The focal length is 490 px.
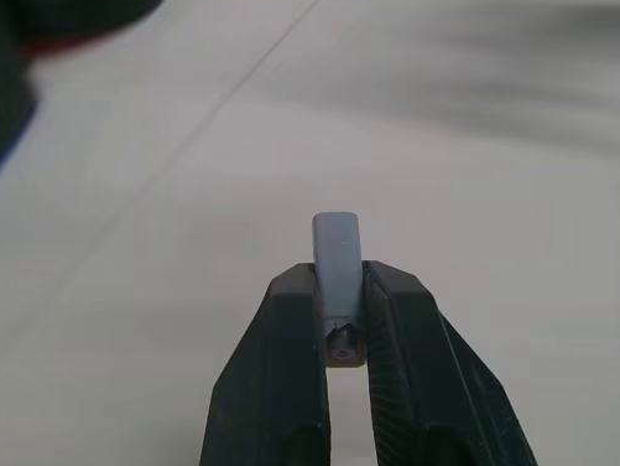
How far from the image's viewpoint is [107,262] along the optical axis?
206 millimetres

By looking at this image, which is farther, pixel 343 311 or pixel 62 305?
pixel 62 305

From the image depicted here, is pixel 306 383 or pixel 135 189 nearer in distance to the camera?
pixel 306 383

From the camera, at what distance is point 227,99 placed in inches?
11.48

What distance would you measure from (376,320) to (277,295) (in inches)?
0.66

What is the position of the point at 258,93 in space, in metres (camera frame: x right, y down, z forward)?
(-0.031, -0.084, 0.293)

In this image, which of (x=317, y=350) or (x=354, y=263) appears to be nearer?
(x=317, y=350)

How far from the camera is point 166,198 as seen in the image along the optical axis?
0.232 m

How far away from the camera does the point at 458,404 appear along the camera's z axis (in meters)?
0.062

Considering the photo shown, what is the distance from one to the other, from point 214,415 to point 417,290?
0.037m

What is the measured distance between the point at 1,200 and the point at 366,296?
0.773ft

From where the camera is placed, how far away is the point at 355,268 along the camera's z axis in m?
0.093

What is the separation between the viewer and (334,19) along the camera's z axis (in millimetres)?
352

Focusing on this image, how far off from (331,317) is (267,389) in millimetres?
29

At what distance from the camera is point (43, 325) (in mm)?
186

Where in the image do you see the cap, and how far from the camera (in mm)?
(338, 267), 93 mm

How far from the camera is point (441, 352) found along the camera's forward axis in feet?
0.223

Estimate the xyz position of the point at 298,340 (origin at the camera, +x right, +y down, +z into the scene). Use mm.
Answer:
(-2, 15, 69)
